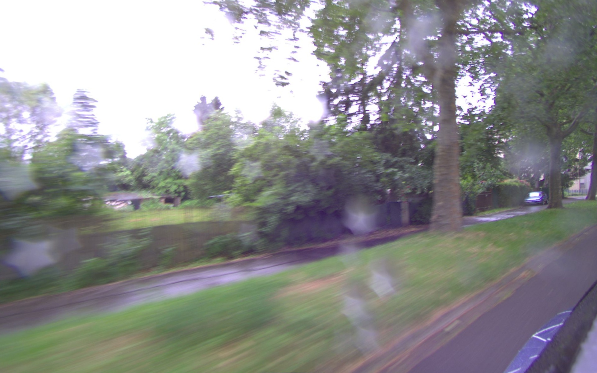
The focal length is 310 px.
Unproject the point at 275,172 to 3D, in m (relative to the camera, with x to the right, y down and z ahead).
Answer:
(-0.94, -0.48, 15.10)

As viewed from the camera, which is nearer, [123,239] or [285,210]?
[123,239]

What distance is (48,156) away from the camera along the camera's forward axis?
8272 millimetres

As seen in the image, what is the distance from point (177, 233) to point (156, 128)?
5060cm

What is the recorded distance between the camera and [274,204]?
12309 mm

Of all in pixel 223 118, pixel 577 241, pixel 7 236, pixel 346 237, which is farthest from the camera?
pixel 223 118

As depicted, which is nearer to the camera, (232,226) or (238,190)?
(232,226)

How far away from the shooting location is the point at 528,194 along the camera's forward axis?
34.9 metres

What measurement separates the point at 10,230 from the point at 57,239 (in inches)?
40.3

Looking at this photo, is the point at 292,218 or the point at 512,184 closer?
the point at 292,218

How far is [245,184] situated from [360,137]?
6683 millimetres

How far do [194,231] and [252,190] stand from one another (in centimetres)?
602

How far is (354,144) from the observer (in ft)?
46.5

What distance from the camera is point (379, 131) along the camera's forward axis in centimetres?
2160

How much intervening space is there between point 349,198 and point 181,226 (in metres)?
7.92

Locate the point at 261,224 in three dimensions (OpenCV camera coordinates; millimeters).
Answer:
(-1268, 1538, 11944)

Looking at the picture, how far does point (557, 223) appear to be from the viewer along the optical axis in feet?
32.9

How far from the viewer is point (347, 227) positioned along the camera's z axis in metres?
15.5

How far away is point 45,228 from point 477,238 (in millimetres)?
10874

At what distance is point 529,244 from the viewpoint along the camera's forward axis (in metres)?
6.71

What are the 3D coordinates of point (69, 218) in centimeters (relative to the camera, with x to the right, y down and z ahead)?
(-618, 93, 847)

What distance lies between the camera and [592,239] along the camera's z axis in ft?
27.2

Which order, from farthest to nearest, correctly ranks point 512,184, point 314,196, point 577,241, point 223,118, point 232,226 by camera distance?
point 512,184
point 223,118
point 314,196
point 232,226
point 577,241
